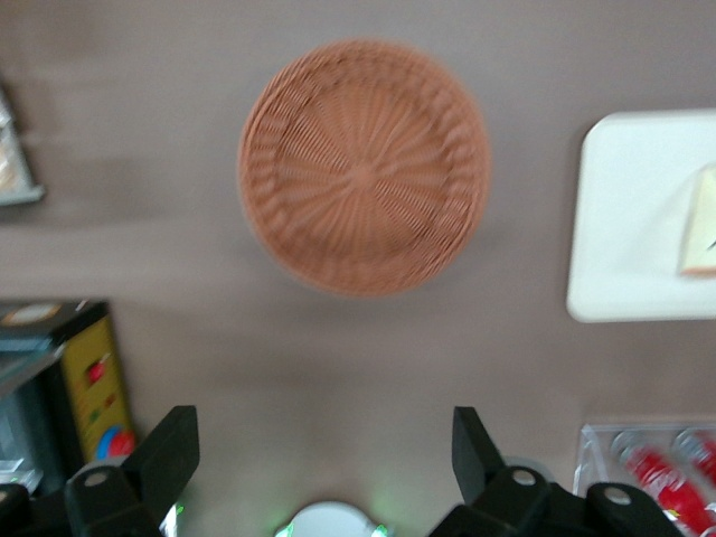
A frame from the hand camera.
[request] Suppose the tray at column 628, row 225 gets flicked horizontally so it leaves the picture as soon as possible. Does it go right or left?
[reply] Right
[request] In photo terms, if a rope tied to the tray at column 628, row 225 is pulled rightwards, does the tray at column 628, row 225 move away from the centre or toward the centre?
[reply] Away from the centre
